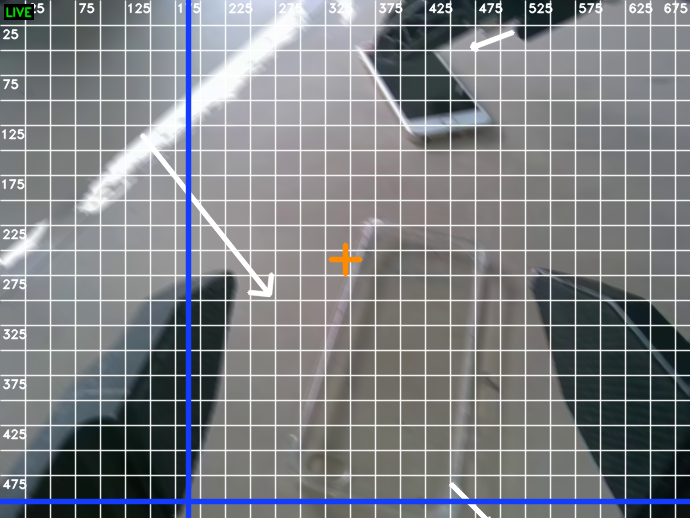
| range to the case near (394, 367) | 0.163m. |
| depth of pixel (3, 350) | 0.160m. |
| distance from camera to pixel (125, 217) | 0.202m. |
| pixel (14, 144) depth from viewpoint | 0.231m. |
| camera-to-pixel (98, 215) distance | 0.203m. |
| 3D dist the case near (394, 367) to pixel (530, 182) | 0.132m. |
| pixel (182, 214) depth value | 0.204m. |
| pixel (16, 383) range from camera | 0.151m. |
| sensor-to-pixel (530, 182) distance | 0.227m. |
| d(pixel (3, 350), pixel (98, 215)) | 0.072m. |
